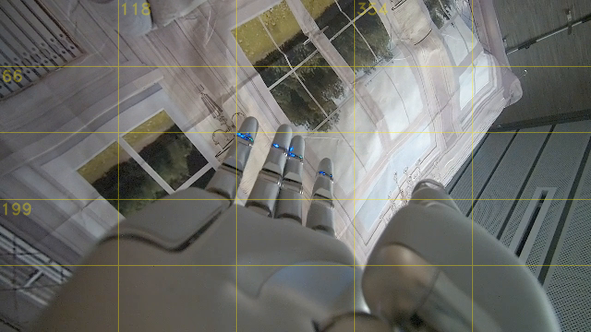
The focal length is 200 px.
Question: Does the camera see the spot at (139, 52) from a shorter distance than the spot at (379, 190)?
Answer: yep

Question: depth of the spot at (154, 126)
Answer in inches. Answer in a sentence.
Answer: The estimated depth of the spot at (154, 126) from the camera is 15.0 inches.

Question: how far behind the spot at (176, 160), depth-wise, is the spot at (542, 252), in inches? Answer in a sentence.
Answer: From the camera, the spot at (542, 252) is more distant than the spot at (176, 160) by 24.4 inches.

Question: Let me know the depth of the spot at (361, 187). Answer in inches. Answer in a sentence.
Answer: The spot at (361, 187) lies at roughly 19.9 inches from the camera.

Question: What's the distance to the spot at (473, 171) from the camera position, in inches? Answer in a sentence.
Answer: Measured from the camera, the spot at (473, 171) is 66.0 inches away.

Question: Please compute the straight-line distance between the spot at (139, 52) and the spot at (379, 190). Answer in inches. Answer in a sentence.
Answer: The distance of the spot at (139, 52) from the spot at (379, 190) is about 22.9 inches.

